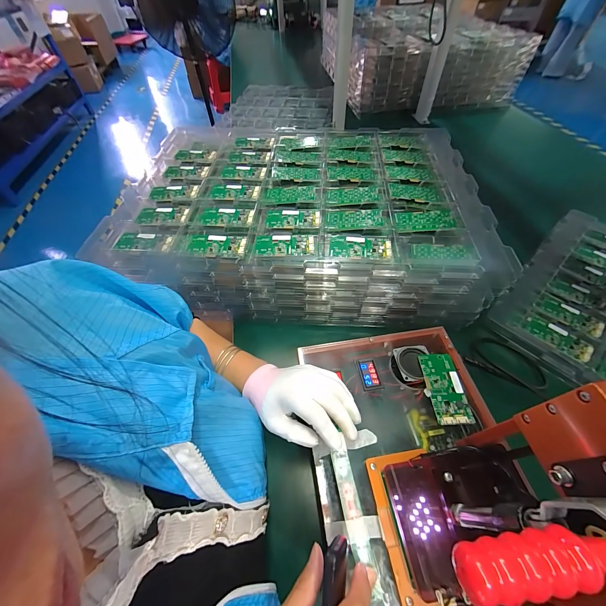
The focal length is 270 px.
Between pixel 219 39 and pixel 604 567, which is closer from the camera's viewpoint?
pixel 604 567

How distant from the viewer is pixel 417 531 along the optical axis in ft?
0.88

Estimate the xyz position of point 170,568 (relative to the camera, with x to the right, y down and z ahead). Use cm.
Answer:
(-8.8, 17.7, 17.7)

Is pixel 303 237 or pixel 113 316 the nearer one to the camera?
pixel 113 316

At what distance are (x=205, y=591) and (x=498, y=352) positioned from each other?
1.757ft

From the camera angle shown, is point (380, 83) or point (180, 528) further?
point (380, 83)

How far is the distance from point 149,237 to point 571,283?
0.81 m

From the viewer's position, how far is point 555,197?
2.348ft

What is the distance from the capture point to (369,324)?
51.8 cm

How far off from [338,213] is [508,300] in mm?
378

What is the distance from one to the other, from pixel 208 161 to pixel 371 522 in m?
0.68

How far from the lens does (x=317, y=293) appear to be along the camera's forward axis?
442 millimetres

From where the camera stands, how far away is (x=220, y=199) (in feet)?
1.67

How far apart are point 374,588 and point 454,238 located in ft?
1.47

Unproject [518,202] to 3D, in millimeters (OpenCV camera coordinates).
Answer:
(587, -274, 725)

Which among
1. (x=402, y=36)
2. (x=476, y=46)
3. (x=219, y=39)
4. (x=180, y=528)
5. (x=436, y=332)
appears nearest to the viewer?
(x=180, y=528)

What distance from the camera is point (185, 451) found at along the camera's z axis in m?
0.19

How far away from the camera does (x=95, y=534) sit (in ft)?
0.49

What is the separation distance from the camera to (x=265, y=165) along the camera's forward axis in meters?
0.57

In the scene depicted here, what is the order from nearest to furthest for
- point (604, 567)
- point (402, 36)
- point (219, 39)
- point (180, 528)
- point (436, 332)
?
point (604, 567) < point (180, 528) < point (436, 332) < point (402, 36) < point (219, 39)

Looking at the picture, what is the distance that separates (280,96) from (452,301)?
1328mm

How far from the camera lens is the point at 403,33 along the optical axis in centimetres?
115.3

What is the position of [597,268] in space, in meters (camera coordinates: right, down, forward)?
(0.616, -0.072, 0.558)
